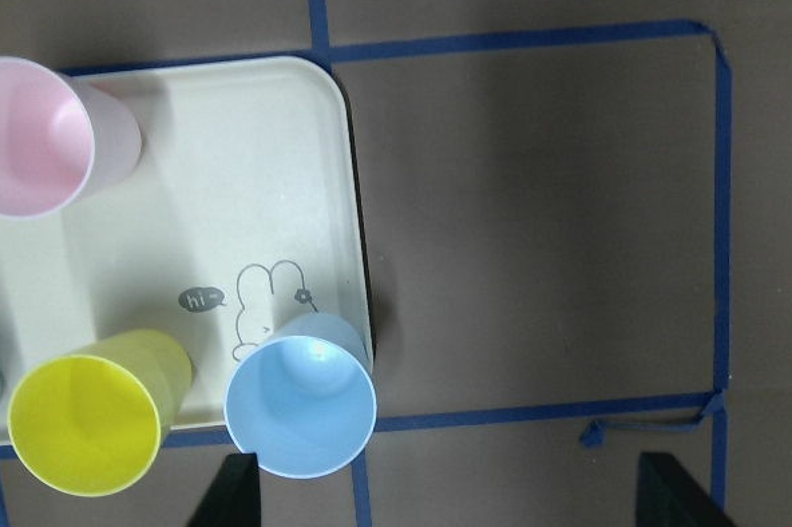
Operator: How far the fingers are from the light-blue cup at x=300, y=397?
Robot: About 0.239 m.
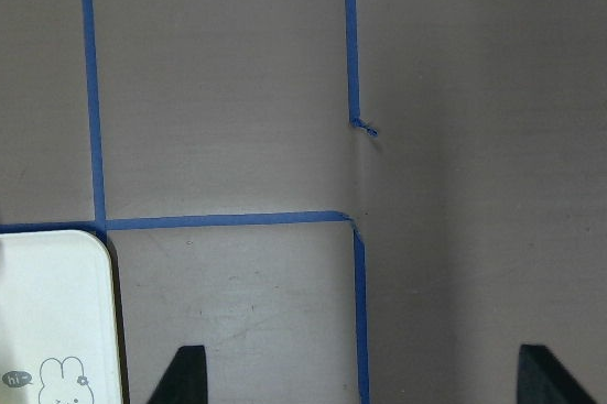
Operator: How far the fingers are from the bunny drawing?
Robot: About 0.447 m.
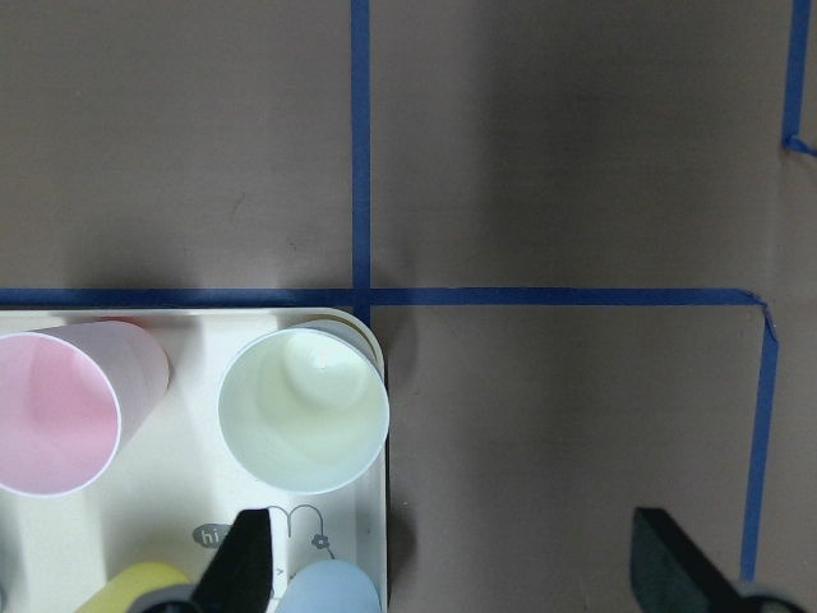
Operator: How far the fingers are from the light-blue cup at x=333, y=586?
Robot: About 0.200 m.
